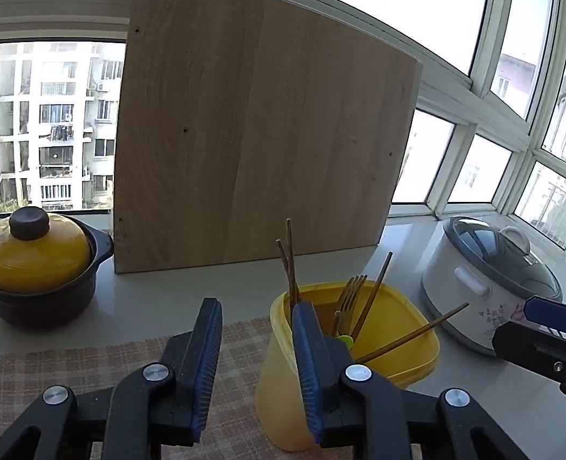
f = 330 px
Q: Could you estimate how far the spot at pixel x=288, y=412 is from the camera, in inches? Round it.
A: approx. 10 in
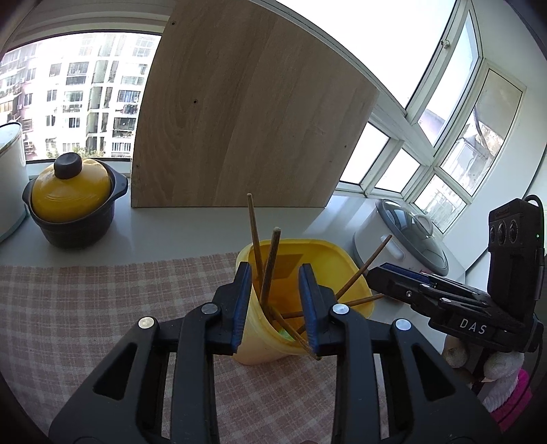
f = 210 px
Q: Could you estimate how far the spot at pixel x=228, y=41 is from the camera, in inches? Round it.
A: approx. 10 in
